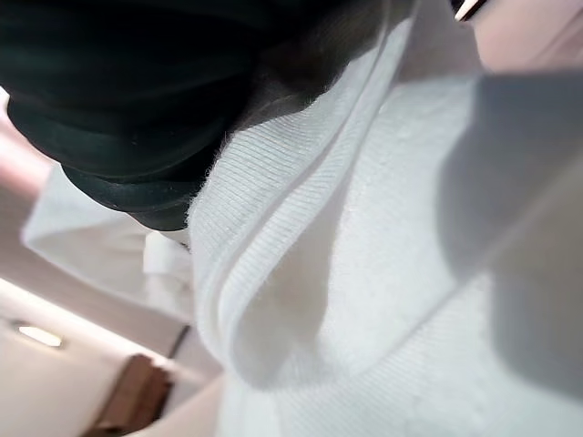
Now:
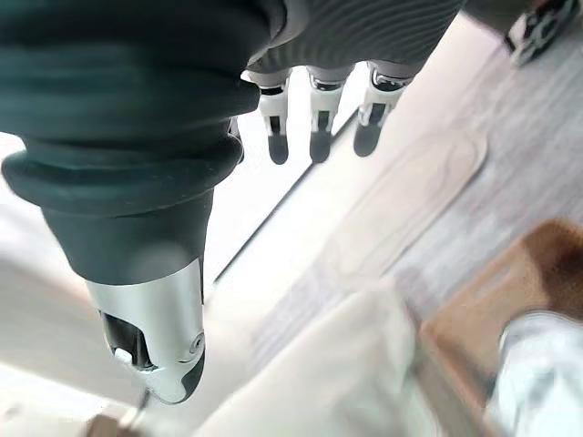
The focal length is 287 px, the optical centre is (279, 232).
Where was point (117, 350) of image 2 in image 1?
moved
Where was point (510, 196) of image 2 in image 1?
hidden
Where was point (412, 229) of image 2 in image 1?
hidden
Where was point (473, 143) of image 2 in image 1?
hidden
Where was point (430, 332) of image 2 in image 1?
hidden
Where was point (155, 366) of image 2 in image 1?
moved
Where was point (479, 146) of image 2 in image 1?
hidden
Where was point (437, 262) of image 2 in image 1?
hidden
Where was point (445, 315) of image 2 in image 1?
hidden
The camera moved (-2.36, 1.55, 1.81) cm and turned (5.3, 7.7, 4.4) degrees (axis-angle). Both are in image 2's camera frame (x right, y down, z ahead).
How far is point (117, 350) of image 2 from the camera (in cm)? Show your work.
In image 1: it moved, so can't triangulate
Depth by eye ≈ 8.1 cm
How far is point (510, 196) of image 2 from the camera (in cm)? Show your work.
In image 1: hidden, so can't triangulate
Depth by eye ≈ 82.4 cm
